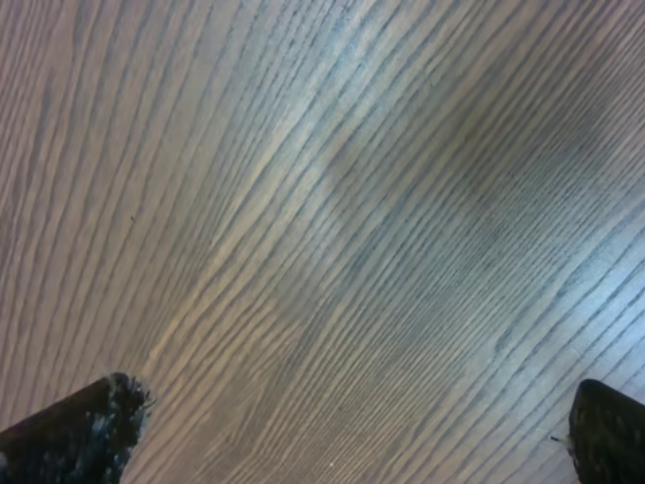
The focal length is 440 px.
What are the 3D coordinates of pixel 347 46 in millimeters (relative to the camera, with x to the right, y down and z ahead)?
(13, -96, 212)

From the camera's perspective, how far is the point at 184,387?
30.3 cm

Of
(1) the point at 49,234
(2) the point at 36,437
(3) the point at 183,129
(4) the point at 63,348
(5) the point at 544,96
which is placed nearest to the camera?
(2) the point at 36,437

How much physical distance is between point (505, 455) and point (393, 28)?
0.260 meters

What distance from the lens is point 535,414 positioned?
0.255 metres

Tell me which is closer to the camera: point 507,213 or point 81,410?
point 81,410

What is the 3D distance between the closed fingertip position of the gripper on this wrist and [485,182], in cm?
15.9

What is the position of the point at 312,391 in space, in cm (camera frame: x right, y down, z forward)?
(-0.6, 9.7, 28.3)

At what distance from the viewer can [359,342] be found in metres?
0.264

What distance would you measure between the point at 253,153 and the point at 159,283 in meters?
0.104

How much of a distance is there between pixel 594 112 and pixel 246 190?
7.17 inches

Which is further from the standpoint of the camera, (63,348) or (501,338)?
(63,348)

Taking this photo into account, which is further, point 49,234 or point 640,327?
point 49,234

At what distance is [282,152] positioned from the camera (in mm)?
236

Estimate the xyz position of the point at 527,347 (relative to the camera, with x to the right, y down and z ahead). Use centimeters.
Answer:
(11.9, 6.1, 24.2)

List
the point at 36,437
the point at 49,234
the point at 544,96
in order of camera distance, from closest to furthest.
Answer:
the point at 36,437
the point at 544,96
the point at 49,234

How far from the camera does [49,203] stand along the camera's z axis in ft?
0.909

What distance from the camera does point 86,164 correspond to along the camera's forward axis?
0.263 m

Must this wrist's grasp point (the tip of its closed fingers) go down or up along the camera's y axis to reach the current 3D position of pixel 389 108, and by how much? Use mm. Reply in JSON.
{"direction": "up", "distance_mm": 102}

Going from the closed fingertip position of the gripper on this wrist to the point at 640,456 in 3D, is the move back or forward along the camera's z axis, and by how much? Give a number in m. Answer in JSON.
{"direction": "back", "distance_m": 0.025}

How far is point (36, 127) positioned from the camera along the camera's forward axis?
26.2 centimetres

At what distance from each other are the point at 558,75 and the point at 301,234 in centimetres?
15.3

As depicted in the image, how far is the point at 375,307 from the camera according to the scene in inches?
10.00

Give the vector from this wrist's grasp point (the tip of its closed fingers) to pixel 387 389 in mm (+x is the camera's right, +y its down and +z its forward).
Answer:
(33, 58, 176)

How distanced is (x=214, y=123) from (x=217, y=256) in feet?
0.252

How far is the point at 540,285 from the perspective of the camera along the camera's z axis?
229 millimetres

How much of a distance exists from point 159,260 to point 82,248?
0.050 metres
